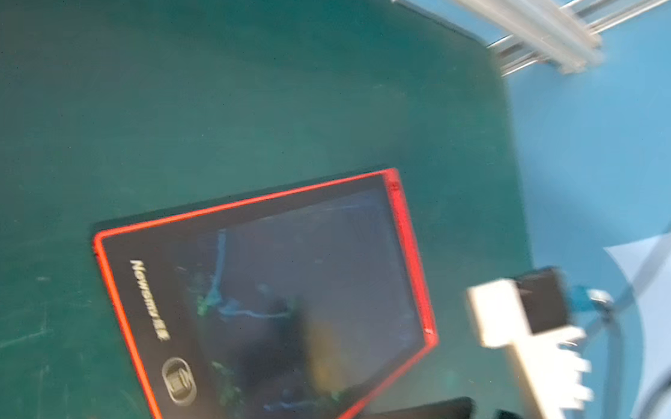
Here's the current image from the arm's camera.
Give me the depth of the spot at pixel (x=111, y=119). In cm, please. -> approx. 19.5 cm
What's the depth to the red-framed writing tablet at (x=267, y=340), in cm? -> approx. 22.3 cm
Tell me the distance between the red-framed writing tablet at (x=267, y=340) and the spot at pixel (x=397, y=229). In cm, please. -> approx. 13.9 cm
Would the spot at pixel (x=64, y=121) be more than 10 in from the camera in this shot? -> no
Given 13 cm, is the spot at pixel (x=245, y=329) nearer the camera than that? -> no
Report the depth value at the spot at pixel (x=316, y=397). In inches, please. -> approx. 9.3 in
